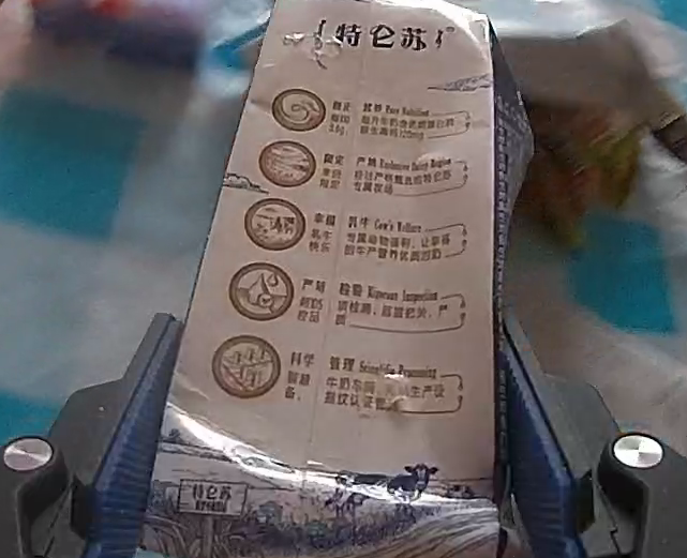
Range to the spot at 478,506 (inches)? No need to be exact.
4 inches
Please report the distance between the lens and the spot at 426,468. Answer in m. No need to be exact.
0.10 metres
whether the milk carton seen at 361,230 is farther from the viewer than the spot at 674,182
No
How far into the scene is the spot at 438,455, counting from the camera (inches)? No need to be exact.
4 inches
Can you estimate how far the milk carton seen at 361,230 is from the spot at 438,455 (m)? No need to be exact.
0.04 metres
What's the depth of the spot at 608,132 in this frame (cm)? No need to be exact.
23 centimetres
